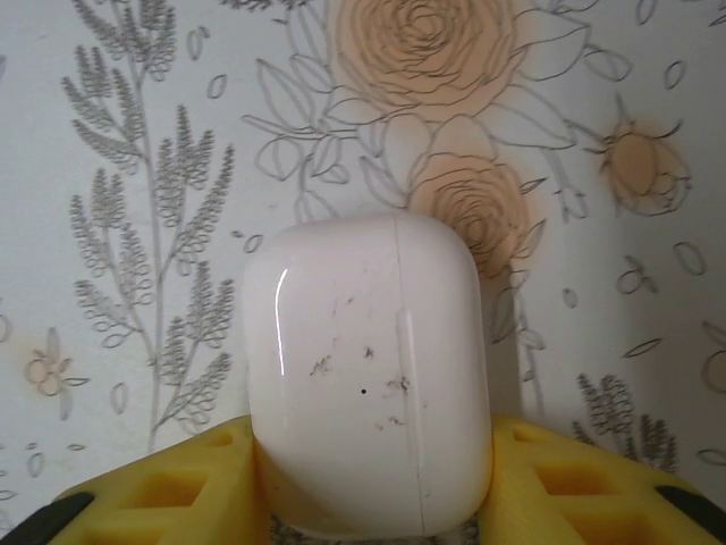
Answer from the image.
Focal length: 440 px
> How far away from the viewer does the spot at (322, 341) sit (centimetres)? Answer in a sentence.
It's roughly 7.4 cm from the lens.
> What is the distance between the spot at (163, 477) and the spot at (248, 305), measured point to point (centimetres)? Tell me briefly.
Close to 3.0 cm.
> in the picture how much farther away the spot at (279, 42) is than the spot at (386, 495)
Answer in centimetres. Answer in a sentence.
The gap is 2.1 cm.
